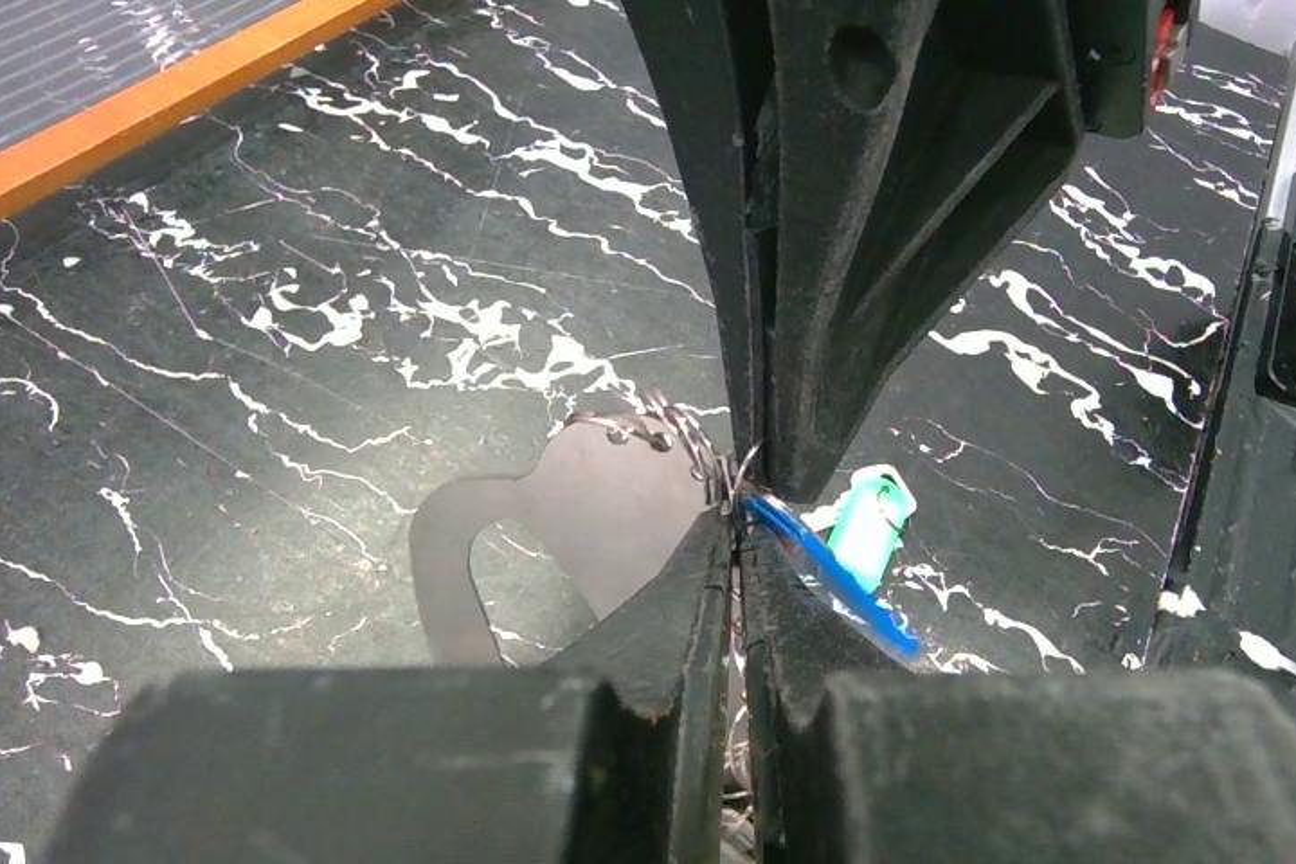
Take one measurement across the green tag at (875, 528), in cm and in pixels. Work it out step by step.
Physical size ≈ 2.2 cm
Endpoints: (841, 513), (898, 538)
Size in the image = √((898 - 841)² + (538 - 513)²) = 62 px
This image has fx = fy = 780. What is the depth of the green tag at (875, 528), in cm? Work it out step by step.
Distance = focal length · physical size / size in the image = 780 · 2.2 / 62 = 27.7 cm
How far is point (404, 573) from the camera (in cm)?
24.8
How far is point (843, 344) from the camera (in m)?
0.127
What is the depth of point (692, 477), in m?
0.150
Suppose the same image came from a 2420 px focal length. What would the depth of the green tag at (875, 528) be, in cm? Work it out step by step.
Distance = focal length · physical size / size in the image = 2420 · 2.2 / 62 = 85.9 cm
